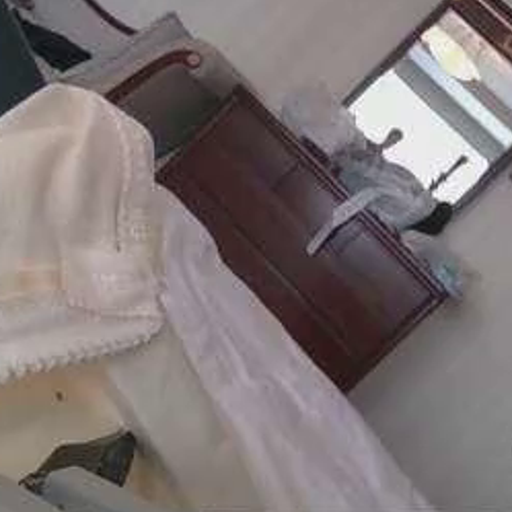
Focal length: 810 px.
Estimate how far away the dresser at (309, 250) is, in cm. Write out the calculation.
True span: about 114.0 cm
Edges: (198, 135), (398, 343)
Span in pixels = sqrt((398 - 198)^2 + (343 - 135)^2) = 289 px
Depth = focal length * true span / span in pixels = 810 * 114.0 / 289 = 319.5 cm
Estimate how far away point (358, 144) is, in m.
3.335
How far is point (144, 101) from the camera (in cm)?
315.3
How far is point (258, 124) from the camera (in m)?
3.184
